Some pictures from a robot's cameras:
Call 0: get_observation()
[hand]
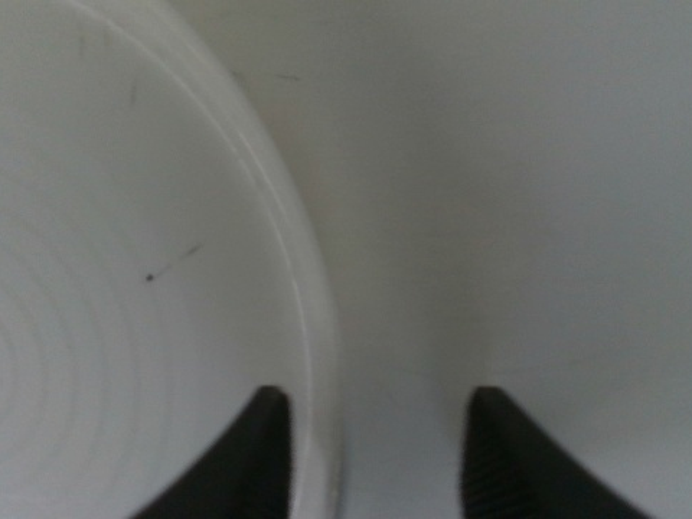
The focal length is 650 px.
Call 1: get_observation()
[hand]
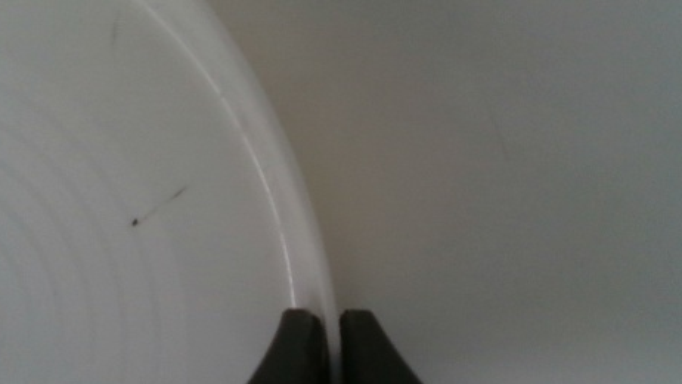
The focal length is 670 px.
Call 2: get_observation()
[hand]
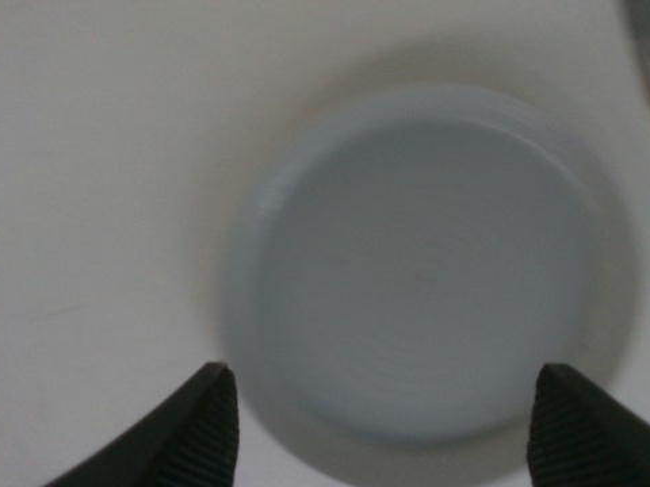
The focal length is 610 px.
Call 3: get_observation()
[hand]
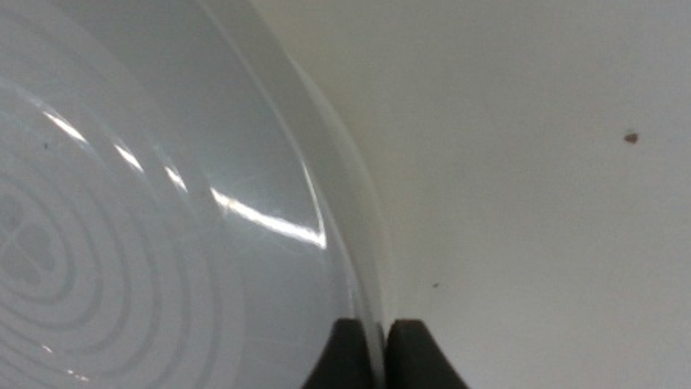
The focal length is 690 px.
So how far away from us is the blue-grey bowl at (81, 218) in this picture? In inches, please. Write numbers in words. Seven inches
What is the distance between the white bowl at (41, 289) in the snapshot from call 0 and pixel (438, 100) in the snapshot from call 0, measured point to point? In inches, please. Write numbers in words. Four inches
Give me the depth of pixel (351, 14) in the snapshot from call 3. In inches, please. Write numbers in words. Seven inches
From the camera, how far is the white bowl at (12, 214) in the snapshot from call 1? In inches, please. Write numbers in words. Five inches
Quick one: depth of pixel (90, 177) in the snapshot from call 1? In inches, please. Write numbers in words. Five inches
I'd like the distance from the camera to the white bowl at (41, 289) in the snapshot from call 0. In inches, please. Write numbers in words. Six inches
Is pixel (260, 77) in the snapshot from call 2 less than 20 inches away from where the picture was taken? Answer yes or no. Yes
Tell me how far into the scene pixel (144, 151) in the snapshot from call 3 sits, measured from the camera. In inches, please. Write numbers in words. Six inches
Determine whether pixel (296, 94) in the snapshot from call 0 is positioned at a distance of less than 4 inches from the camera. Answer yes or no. No
